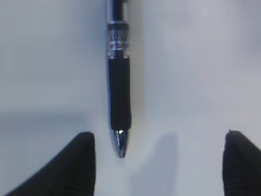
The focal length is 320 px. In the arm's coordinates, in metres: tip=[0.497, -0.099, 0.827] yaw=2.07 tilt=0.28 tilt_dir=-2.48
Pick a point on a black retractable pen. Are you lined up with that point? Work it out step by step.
Black retractable pen: pixel (119, 54)
Going straight down, the gripper lands at: (162, 120)
Offset right in the image ≈ -0.022 m
Offset up in the image ≈ 0.036 m
Image right, in the arm's axes = (cos(yaw), sin(yaw)) = (cos(2.07), sin(2.07)) = (-0.479, 0.878)
Image up, in the arm's axes = (-sin(yaw), cos(yaw)) = (-0.878, -0.479)
Move = offset right · image right + offset up · image up = -0.022 · (-0.479, 0.878) + 0.036 · (-0.878, -0.479) = (-0.021, -0.037) m
Target = tip + move = (0.497, -0.099) + (-0.021, -0.037) = (0.476, -0.136) m
Length of the move = √((-0.021)² + (-0.037)²) = 0.043 m
Lined up (within 0.02 m)? 0.043 ≥ 0.02, so no
